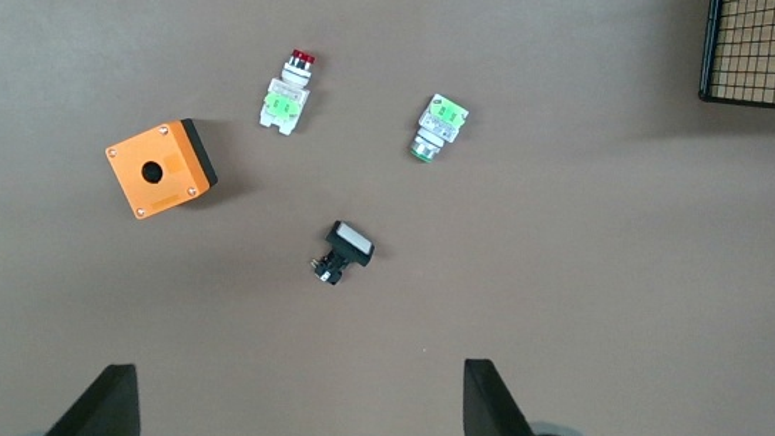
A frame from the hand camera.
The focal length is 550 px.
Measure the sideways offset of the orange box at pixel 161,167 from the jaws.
0.161 meters left, approximately.
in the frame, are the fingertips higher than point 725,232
No.
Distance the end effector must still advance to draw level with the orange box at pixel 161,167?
0.370 meters.
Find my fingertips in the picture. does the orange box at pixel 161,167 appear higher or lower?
The orange box at pixel 161,167 is higher in the picture.
